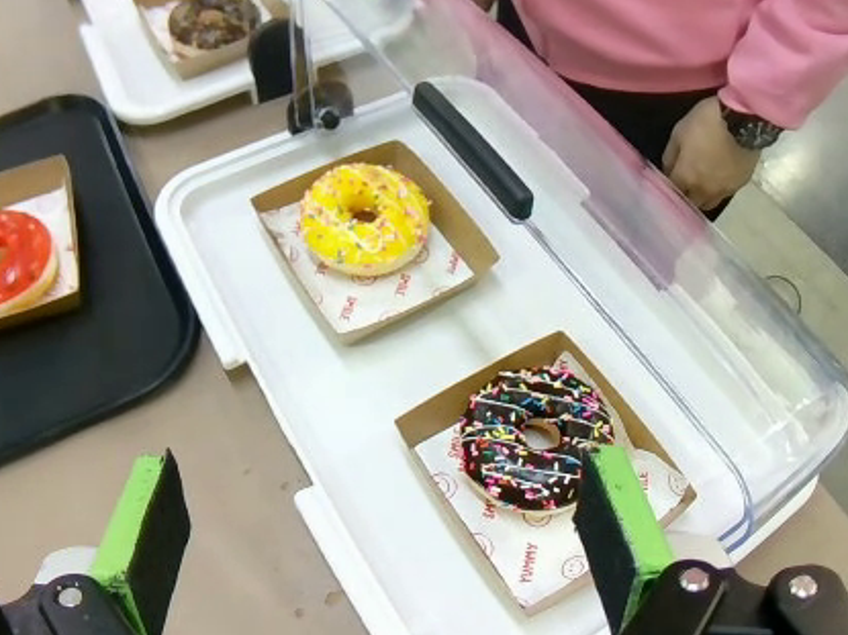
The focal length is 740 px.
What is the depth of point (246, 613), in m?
0.384
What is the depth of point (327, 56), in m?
0.610
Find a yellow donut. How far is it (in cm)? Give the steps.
Pixel: (366, 217)
Edge pixels: (301, 219), (428, 219)
Apparent size = 428 − 301 = 127 px
Real size ≈ 9.1 cm
Depth = focal length × real size / apparent size = 740 × 9.1 / 127 = 53.0 cm
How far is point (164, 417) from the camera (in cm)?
46.1
